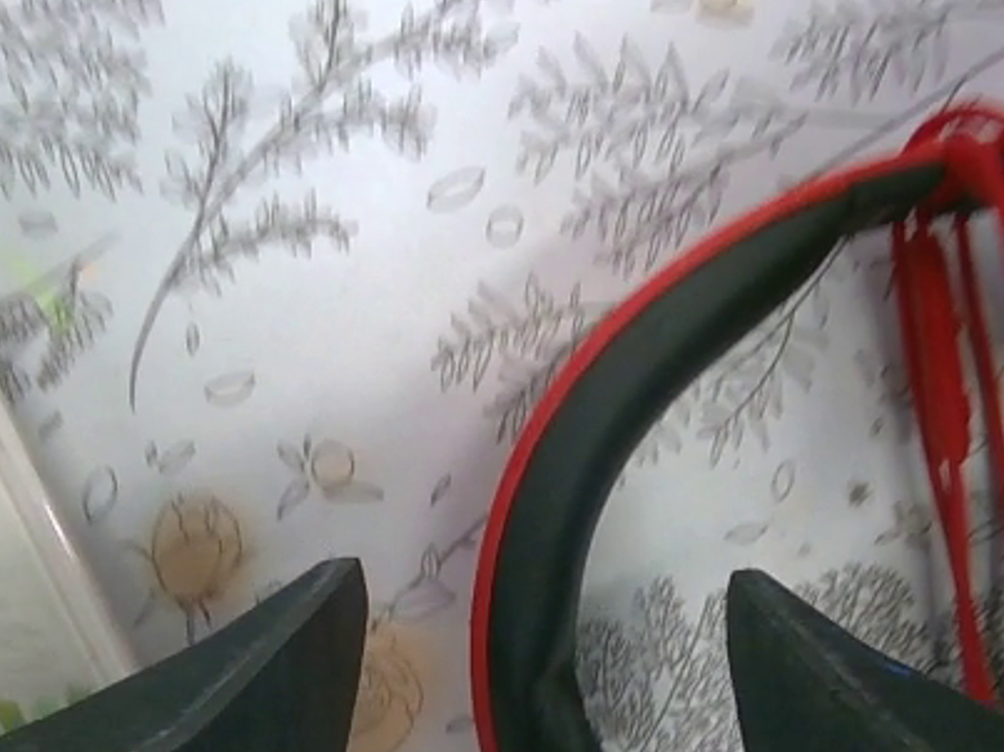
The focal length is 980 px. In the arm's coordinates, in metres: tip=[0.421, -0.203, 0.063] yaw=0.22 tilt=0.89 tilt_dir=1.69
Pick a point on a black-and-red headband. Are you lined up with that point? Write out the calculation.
Black-and-red headband: pixel (536, 536)
Where the gripper would land if lowered vertically: (539, 585)
Gap right in the image: about 0.000 m
Gap up in the image: about 0.007 m
Image right, in the arm's axes = (cos(yaw), sin(yaw)) = (cos(0.22), sin(0.22)) = (0.976, 0.218)
Image up, in the arm's axes = (-sin(yaw), cos(yaw)) = (-0.218, 0.976)
Move = gap right * image right + gap up * image up = 0.000 * (0.976, 0.218) + 0.007 * (-0.218, 0.976) = (-0.002, 0.007) m
New position = tip + move = (0.421, -0.203) + (-0.002, 0.007) = (0.419, -0.196) m
Length of the move = sqrt((-0.002)^2 + 0.007^2) = 0.007 m
Lined up (within 0.02 m)? 0.007 < 0.02, so yes
